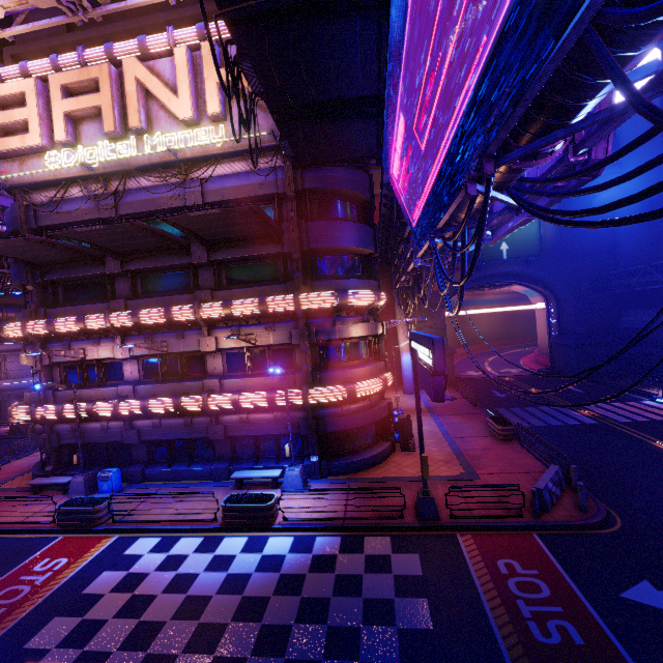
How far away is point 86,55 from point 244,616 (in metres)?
25.7

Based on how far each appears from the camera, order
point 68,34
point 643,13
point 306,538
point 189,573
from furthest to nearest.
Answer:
point 68,34 → point 306,538 → point 189,573 → point 643,13

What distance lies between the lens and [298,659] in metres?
7.99

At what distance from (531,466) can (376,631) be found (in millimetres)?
11635

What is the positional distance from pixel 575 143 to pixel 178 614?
15445 mm

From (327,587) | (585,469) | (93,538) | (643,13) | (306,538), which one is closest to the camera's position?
(643,13)

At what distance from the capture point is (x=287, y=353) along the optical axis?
58.5 ft

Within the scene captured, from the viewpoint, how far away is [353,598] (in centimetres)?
962

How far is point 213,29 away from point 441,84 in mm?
15794

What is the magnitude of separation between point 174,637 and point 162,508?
20.1 ft

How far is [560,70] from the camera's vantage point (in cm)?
482

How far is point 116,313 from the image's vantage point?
17.4 metres

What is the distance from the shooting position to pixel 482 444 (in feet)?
63.7

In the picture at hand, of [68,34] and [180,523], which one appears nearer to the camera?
[180,523]

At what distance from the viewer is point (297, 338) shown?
16875 mm

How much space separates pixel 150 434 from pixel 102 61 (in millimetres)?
19807

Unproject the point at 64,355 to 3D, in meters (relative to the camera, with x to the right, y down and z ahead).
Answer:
(-13.94, 1.27, 17.33)

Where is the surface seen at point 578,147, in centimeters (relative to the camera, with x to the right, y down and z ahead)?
(488, -363, 655)

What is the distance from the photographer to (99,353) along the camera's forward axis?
1845cm

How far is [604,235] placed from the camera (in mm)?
34750

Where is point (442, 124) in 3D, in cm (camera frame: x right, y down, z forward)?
(249, -461, 740)

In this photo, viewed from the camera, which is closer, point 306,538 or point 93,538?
point 306,538

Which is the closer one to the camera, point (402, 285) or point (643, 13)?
point (643, 13)
